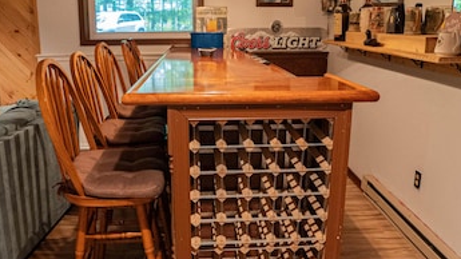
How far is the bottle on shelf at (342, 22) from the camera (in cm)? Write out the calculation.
Endpoints: (342, 3), (339, 41)
Physical size ~ 31.6 cm
Apparent size = sqrt((342 - 339)**2 + (41 - 3)**2) = 38 px
Focal length ~ 400 px
Depth = focal length * physical size / apparent size = 400 * 31.6 / 38 = 332.6 cm
